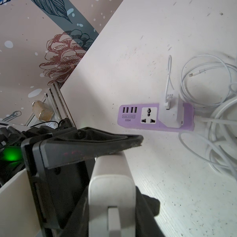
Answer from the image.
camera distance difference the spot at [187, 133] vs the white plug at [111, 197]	7.6 in
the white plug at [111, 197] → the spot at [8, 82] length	24.6 in
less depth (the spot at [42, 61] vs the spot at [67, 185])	The spot at [67, 185]
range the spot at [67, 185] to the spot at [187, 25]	15.3 in
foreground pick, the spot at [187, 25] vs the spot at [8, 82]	The spot at [187, 25]
